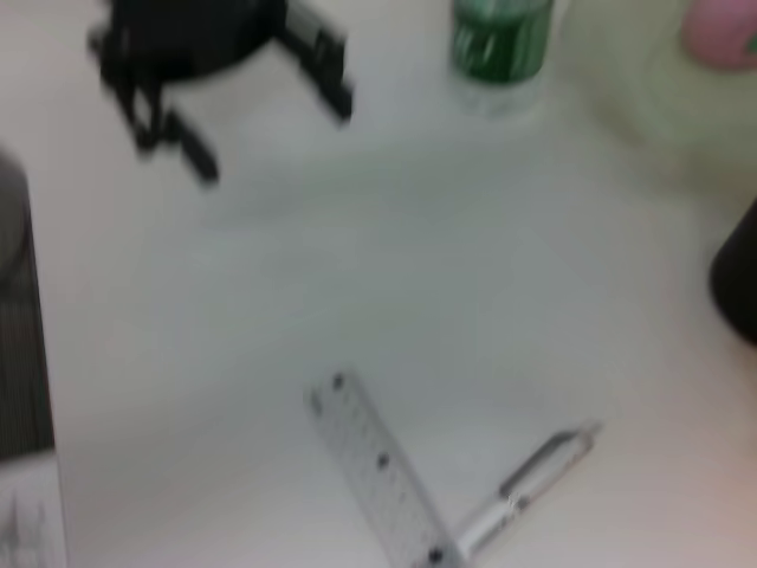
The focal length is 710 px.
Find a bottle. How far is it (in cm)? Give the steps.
Location: (500, 36)
Edge pixels: (451, 57), (544, 57)
Apparent size = 544 - 451 = 93 px
Physical size ≈ 5.6 cm
Distance = focal length × physical size / apparent size = 710 × 5.6 / 93 = 42.8 cm
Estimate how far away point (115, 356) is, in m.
0.38
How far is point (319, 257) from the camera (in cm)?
40.6
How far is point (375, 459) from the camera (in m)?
0.35
